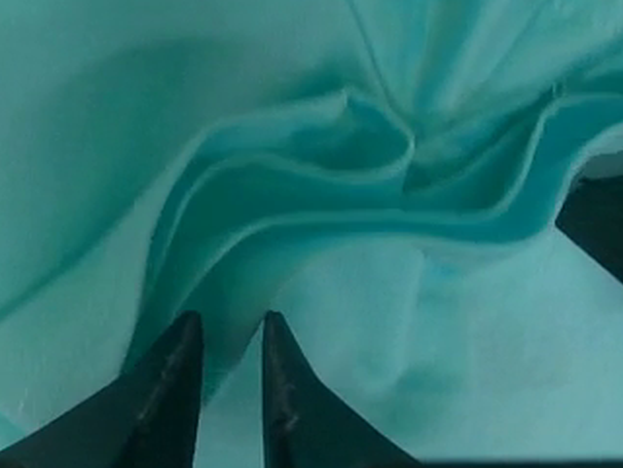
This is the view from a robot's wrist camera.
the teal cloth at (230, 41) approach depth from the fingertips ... 2.0 in
